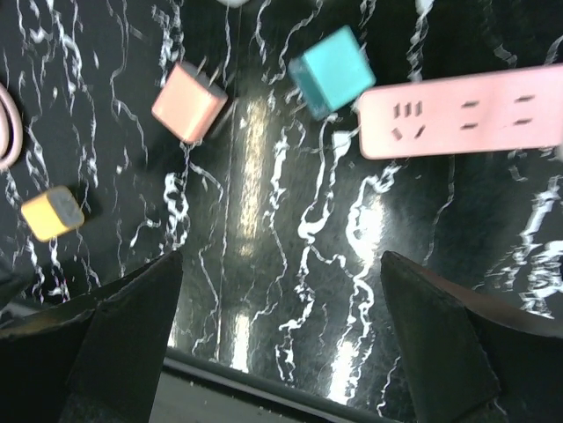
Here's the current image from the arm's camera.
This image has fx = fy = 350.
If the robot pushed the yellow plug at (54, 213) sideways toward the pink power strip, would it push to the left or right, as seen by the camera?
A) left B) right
B
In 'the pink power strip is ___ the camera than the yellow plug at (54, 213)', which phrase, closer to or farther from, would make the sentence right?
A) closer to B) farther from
A
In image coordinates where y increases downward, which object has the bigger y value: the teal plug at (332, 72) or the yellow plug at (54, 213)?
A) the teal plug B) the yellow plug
B
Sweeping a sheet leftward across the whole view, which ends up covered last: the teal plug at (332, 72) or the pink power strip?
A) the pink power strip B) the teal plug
B
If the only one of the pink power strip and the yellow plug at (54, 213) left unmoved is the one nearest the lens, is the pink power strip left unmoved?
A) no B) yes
B
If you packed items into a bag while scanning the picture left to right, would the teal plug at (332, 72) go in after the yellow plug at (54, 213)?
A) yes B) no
A
